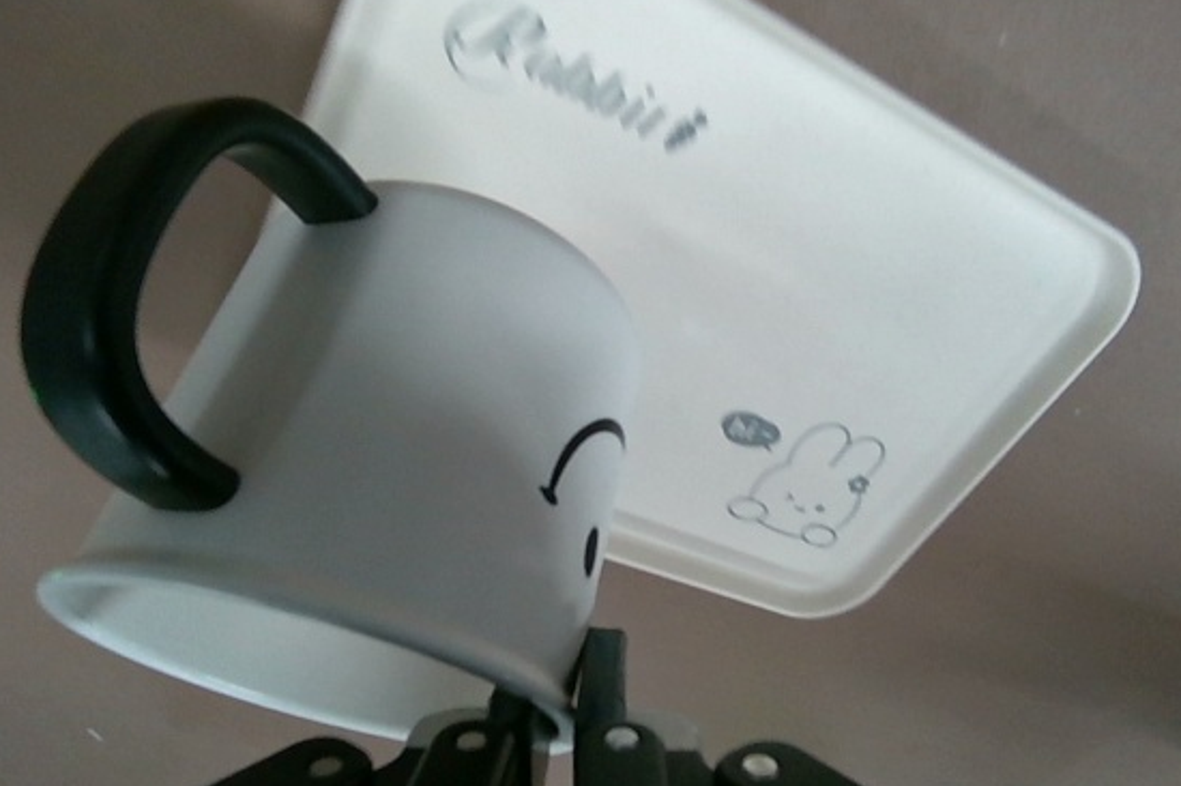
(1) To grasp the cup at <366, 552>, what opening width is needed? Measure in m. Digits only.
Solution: 0.098
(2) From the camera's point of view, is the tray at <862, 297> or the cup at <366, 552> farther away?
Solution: tray
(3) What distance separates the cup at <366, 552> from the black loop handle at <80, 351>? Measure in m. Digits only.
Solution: 0.046
